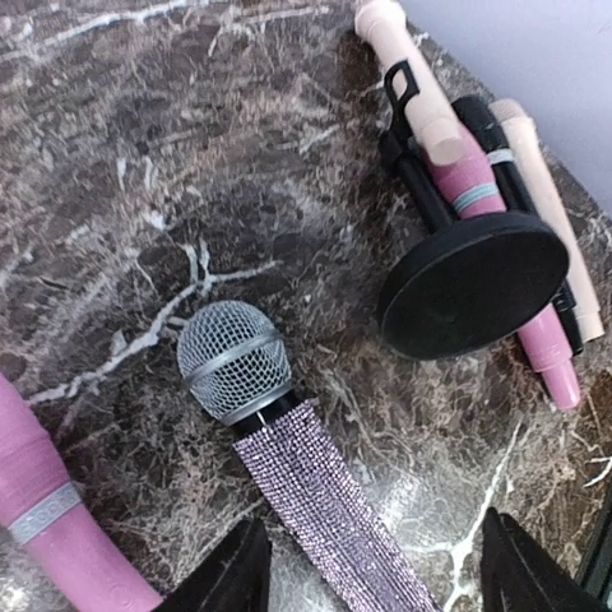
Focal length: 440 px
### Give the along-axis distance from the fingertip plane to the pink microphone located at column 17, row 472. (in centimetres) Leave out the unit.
2.3

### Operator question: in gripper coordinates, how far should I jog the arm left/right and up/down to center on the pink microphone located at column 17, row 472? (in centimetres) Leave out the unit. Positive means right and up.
(-13.7, -2.1)

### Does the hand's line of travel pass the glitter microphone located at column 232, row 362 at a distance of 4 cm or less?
No.

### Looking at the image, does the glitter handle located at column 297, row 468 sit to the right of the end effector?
No.

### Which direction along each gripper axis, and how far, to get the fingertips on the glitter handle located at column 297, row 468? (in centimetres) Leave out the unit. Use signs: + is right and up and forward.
(-3.2, -4.8, 7.2)

